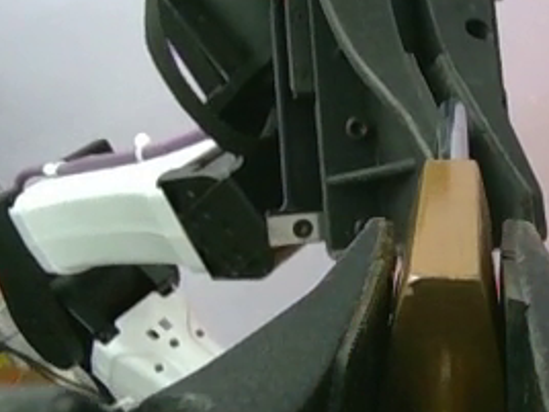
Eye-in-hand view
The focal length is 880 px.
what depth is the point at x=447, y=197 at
Its depth is about 0.124 meters.
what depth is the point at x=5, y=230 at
Its depth is about 0.584 meters.
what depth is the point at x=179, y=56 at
Its depth is about 0.374 meters.
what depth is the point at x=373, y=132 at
Its depth is about 0.252 meters.
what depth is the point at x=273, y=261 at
Its depth is about 0.396 meters.
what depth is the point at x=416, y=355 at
Its depth is about 0.102 meters.
